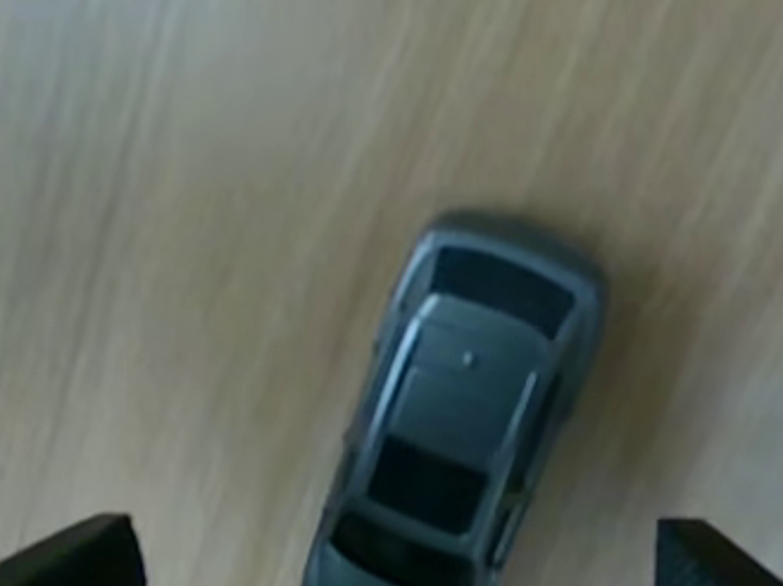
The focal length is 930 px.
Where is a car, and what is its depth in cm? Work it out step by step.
Location: (489, 332)
Edges: (357, 406), (539, 478)
Span in pixels = sqrt((539 - 357)**2 + (478 - 406)**2) = 196 px
Real span ~ 2.5 cm
Depth = focal length * real span / span in pixels = 930 * 2.5 / 196 = 11.9 cm
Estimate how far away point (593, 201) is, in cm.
12.4
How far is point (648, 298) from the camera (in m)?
0.128
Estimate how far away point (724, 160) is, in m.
0.121
